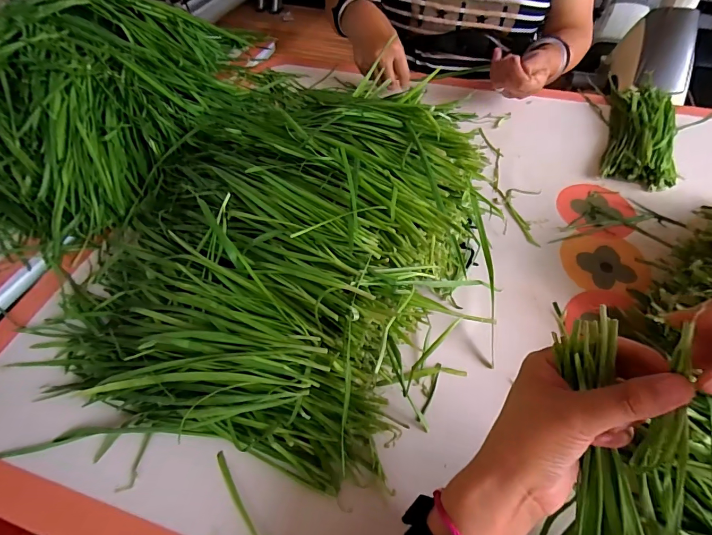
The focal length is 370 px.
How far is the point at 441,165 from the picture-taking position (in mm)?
388

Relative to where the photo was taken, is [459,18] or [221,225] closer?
[221,225]

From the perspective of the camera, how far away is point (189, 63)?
624mm

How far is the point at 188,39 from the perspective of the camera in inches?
25.33

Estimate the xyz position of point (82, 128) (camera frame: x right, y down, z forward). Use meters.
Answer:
(-0.333, -0.169, 0.445)

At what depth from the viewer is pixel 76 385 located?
35.5 cm

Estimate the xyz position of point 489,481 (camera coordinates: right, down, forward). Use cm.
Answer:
(7.4, 11.8, 20.3)

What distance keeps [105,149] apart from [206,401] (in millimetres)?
371

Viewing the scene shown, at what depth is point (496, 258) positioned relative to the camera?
17.02 inches

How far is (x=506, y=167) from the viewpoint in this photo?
0.535 m

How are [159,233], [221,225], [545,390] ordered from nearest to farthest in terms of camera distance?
[545,390]
[221,225]
[159,233]

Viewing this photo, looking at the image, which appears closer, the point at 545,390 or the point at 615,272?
the point at 545,390

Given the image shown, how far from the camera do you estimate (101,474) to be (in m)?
0.308

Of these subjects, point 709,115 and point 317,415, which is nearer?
point 317,415

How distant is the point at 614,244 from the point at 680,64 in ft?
3.759

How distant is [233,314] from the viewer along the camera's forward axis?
12.73 inches

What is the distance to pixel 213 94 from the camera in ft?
1.986

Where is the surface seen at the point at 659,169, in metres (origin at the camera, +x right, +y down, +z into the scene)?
(0.401, -0.130, 0.484)

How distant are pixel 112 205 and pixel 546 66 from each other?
66.5 centimetres

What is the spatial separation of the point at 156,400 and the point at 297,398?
5.27 inches

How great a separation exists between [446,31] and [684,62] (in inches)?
37.52

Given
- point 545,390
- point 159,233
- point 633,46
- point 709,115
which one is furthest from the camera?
point 633,46

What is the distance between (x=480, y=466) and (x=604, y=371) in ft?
0.292
